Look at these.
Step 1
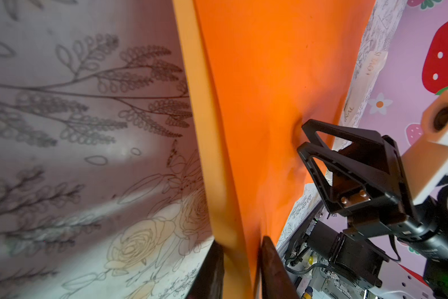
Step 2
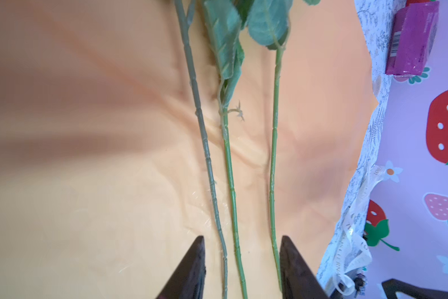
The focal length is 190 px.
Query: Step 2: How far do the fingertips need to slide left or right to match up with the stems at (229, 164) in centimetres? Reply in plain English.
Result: Looks like 1 centimeter to the left.
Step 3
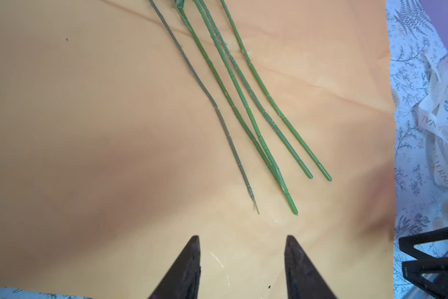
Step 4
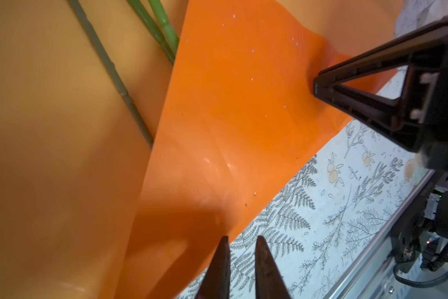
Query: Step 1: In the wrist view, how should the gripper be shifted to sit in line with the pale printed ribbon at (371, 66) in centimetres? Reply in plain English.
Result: It needs 23 centimeters to the right and 4 centimeters up.
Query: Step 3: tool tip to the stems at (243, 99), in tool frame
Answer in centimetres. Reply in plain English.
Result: Should be 0 centimeters to the right, 2 centimeters up and 16 centimeters forward.
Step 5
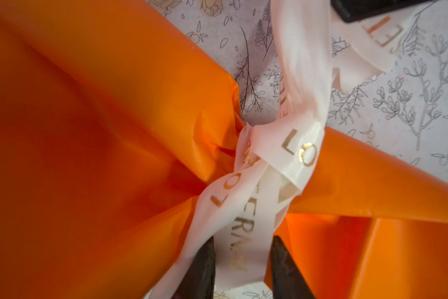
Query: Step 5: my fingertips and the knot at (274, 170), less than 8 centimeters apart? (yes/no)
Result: Yes.
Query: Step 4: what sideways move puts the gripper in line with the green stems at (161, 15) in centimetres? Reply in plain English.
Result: Probably 4 centimeters to the left.
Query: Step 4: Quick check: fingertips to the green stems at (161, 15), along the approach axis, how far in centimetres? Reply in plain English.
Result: Approx. 5 centimeters.
